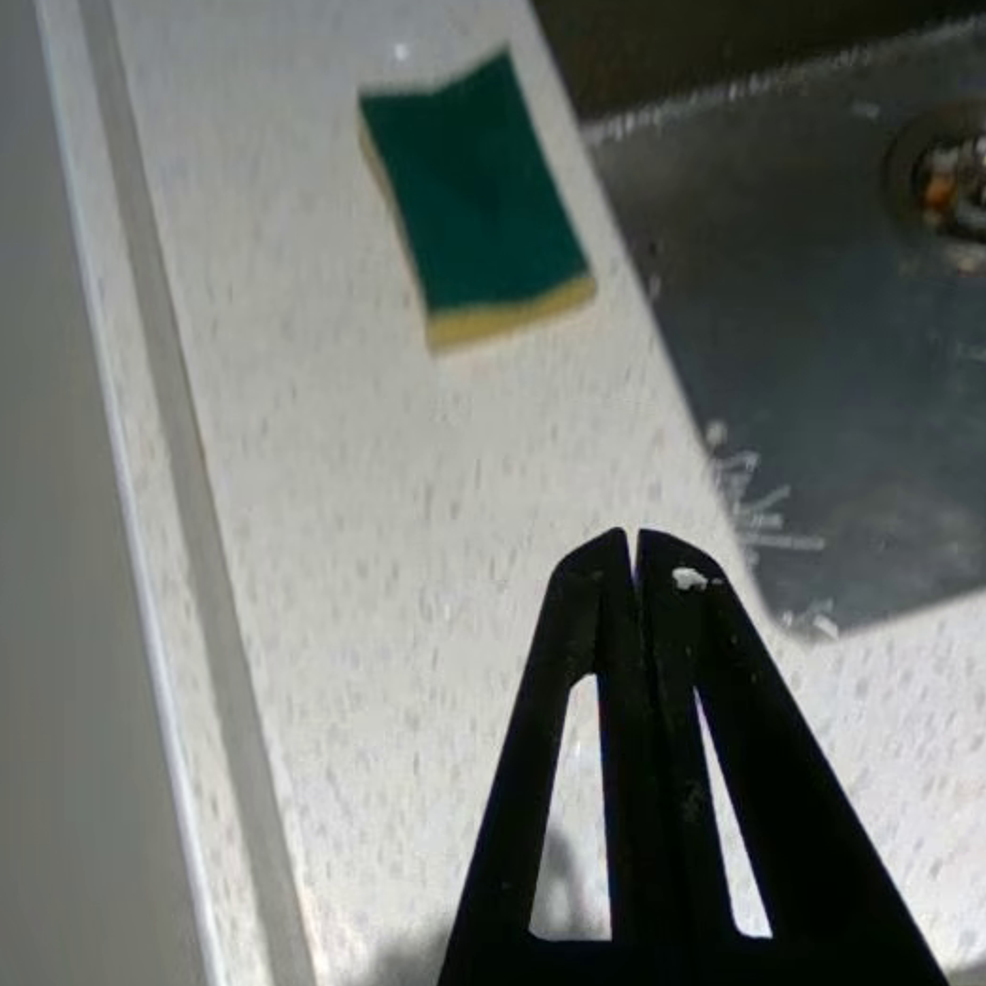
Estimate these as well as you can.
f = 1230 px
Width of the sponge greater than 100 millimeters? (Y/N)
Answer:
N
